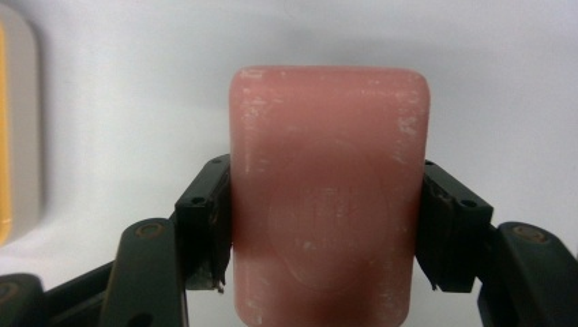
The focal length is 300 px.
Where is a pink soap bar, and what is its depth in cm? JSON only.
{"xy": [330, 121], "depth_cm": 6.5}
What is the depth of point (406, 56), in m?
0.172
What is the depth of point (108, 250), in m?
0.186
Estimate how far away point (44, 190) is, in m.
0.176
